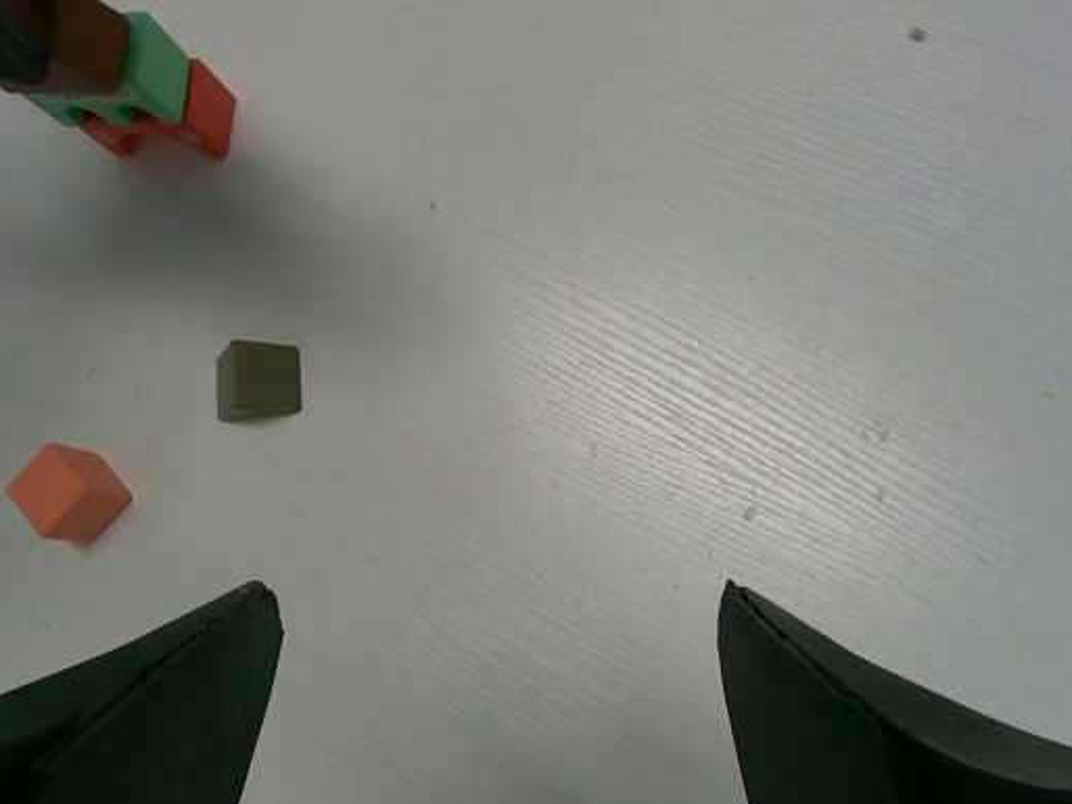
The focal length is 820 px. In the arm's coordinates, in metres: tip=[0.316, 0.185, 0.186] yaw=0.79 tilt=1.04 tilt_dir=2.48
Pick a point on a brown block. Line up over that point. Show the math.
Brown block: pixel (86, 32)
Where the gripper would land: (604, 620)
Gap right in the image: about -0.180 m
Gap up in the image: about 0.214 m
Image right, in the arm's axes = (cos(yaw), sin(yaw)) = (cos(0.79), sin(0.79)) = (0.704, 0.710)
Image up, in the arm's axes = (-sin(yaw), cos(yaw)) = (-0.710, 0.704)
Move = gap right * image right + gap up * image up = -0.180 * (0.704, 0.710) + 0.214 * (-0.710, 0.704) = (-0.279, 0.023) m
New position = tip + move = (0.316, 0.185) + (-0.279, 0.023) = (0.037, 0.208) m
Length of the move = sqrt((-0.279)^2 + 0.023^2) = 0.280 m
Lined up already (within 0.02 m)? 0.280 >= 0.02, so no
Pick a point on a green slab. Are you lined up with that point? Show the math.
Green slab: pixel (157, 61)
Where the gripper would land: (604, 620)
Gap right in the image: about -0.170 m
Gap up in the image: about 0.220 m
Image right, in the arm's axes = (cos(yaw), sin(yaw)) = (cos(0.79), sin(0.79)) = (0.704, 0.710)
Image up, in the arm's axes = (-sin(yaw), cos(yaw)) = (-0.710, 0.704)
Move = gap right * image right + gap up * image up = -0.170 * (0.704, 0.710) + 0.220 * (-0.710, 0.704) = (-0.276, 0.034) m
New position = tip + move = (0.316, 0.185) + (-0.276, 0.034) = (0.040, 0.219) m
Length of the move = sqrt((-0.276)^2 + 0.034^2) = 0.278 m
Lined up (within 0.02 m)? 0.278 >= 0.02, so no
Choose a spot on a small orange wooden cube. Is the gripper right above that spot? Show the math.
Small orange wooden cube: pixel (67, 491)
Where the gripper would land: (604, 620)
Gap right in the image: about -0.218 m
Gap up in the image: about 0.052 m
Image right, in the arm's axes = (cos(yaw), sin(yaw)) = (cos(0.79), sin(0.79)) = (0.704, 0.710)
Image up, in the arm's axes = (-sin(yaw), cos(yaw)) = (-0.710, 0.704)
Move = gap right * image right + gap up * image up = -0.218 * (0.704, 0.710) + 0.052 * (-0.710, 0.704) = (-0.190, -0.118) m
New position = tip + move = (0.316, 0.185) + (-0.190, -0.118) = (0.126, 0.067) m
Length of the move = sqrt((-0.190)^2 + (-0.118)^2) = 0.224 m
Lined up (within 0.02 m)? 0.224 >= 0.02, so no
